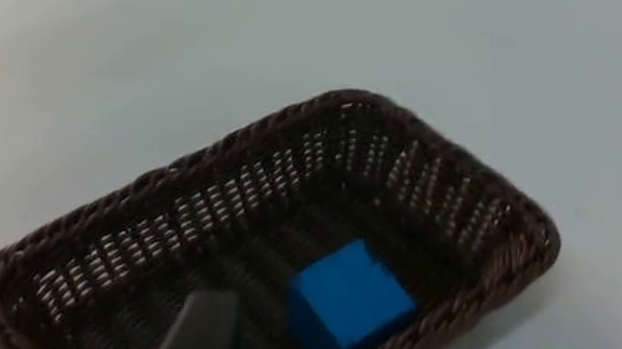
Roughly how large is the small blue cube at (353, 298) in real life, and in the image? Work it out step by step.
Actual size: about 6.4 cm
Endpoints: (296, 337), (391, 274)
Apparent size = sqrt((391 - 296)^2 + (337 - 274)^2) = 114 px
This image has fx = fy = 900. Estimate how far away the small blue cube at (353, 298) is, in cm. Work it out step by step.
Distance = focal length * actual size / apparent size = 900 * 6.4 / 114 = 50.5 cm
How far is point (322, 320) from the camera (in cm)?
46.6
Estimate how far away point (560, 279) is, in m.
0.56
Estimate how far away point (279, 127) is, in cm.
58.0
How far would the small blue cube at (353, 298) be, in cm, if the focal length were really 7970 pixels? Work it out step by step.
Distance = focal length * actual size / apparent size = 7970 * 6.4 / 114 = 447.4 cm
